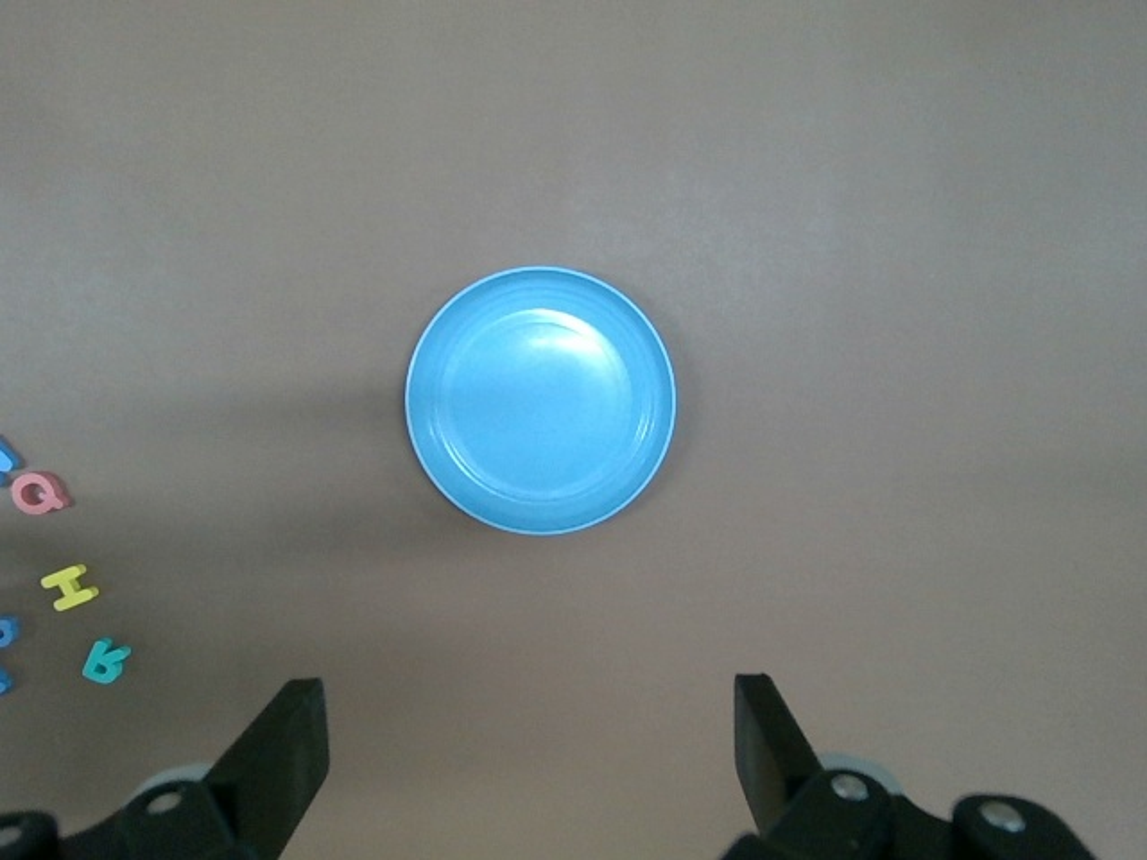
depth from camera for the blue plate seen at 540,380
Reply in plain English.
About 52.3 centimeters from the camera.
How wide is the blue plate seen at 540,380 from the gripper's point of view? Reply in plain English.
Approximately 19.6 centimeters.
